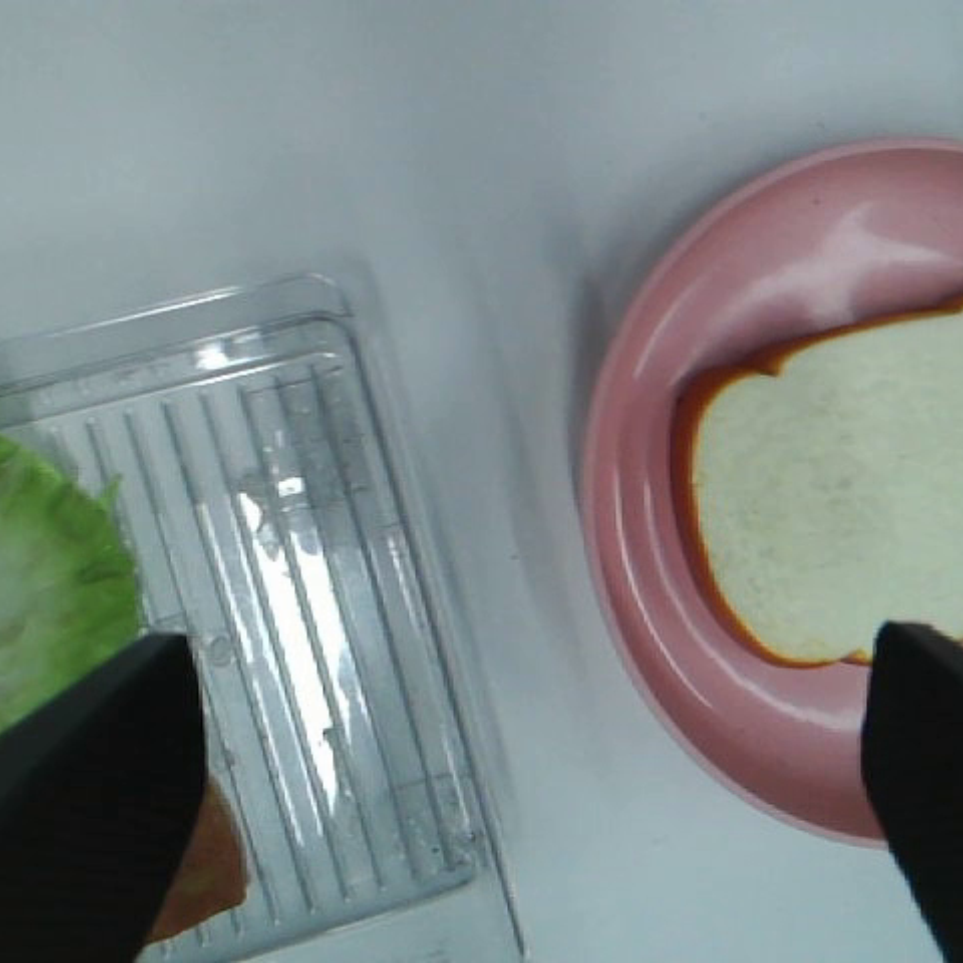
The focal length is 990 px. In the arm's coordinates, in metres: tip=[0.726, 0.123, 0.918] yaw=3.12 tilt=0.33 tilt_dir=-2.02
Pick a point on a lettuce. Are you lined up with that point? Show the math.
Lettuce: pixel (17, 590)
Where the gripper would land: (431, 502)
Gap right in the image ~ -0.114 m
Gap up in the image ~ -0.022 m
Image right, in the arm's axes = (cos(yaw), sin(yaw)) = (cos(3.12), sin(3.12)) = (-1.000, 0.022)
Image up, in the arm's axes = (-sin(yaw), cos(yaw)) = (-0.022, -1.000)
Move = gap right * image right + gap up * image up = -0.114 * (-1.000, 0.022) + (-0.022) * (-0.022, -1.000) = (0.114, 0.019) m
Target = tip + move = (0.726, 0.123) + (0.114, 0.019) = (0.840, 0.142) m
Distance to move = sqrt(0.114**2 + 0.019**2) = 0.116 m
Lined up (within 0.02 m)? 0.116 >= 0.02, so no
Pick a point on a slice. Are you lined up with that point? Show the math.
Slice: pixel (881, 470)
Where the gripper would land: (431, 502)
Gap right in the image ~ 0.132 m
Gap up in the image ~ 0.013 m
Image right, in the arm's axes = (cos(yaw), sin(yaw)) = (cos(3.12), sin(3.12)) = (-1.000, 0.022)
Image up, in the arm's axes = (-sin(yaw), cos(yaw)) = (-0.022, -1.000)
Move = gap right * image right + gap up * image up = 0.132 * (-1.000, 0.022) + 0.013 * (-0.022, -1.000) = (-0.132, -0.010) m
Target = tip + move = (0.726, 0.123) + (-0.132, -0.010) = (0.594, 0.113) m
Distance to move = sqrt((-0.132)**2 + (-0.010)**2) = 0.132 m
Lined up (within 0.02 m)? 0.132 >= 0.02, so no
